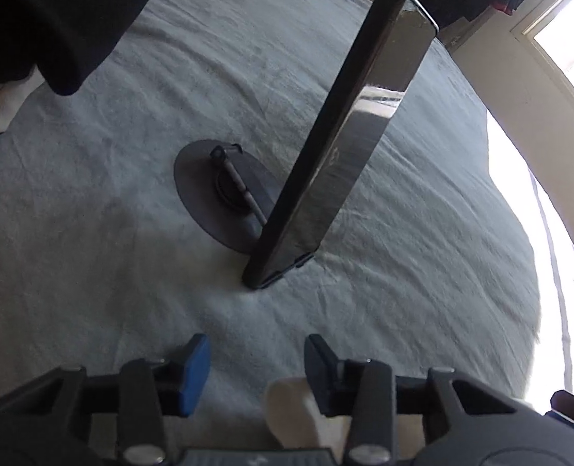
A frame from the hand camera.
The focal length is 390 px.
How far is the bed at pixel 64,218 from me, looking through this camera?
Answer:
0.149 metres.
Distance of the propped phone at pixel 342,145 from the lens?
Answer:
0.169 metres.
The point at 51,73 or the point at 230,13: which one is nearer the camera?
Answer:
The point at 51,73.
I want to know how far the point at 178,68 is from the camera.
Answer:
0.261 metres.
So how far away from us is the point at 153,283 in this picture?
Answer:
0.161 metres.
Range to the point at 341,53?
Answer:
0.495 metres.
